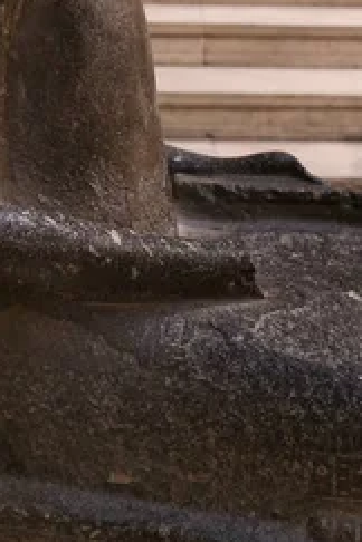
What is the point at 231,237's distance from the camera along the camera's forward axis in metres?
1.95

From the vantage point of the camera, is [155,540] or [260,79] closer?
[155,540]

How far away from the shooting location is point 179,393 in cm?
157

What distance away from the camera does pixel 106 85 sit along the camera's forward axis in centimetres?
163

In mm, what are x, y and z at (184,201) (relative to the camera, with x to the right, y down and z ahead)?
(6, -115, 2071)

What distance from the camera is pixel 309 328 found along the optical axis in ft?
5.30

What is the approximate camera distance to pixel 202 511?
1.60m

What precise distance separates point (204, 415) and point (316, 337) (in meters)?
0.17

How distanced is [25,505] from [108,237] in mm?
355

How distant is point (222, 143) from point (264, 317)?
88.8 inches

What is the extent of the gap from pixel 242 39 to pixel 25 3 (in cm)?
277

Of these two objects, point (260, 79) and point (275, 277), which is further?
point (260, 79)

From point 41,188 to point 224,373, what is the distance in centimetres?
34

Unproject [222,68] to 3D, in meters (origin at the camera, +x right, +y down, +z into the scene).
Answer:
(0.14, -0.70, 4.23)

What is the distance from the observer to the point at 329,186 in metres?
2.07

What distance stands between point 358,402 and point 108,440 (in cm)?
32

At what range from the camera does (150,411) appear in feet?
5.17

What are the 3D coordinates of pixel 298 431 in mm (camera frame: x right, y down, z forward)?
(143, 194, 1541)

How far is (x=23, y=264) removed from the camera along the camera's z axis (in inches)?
60.0

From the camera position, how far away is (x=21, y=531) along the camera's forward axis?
1620 mm
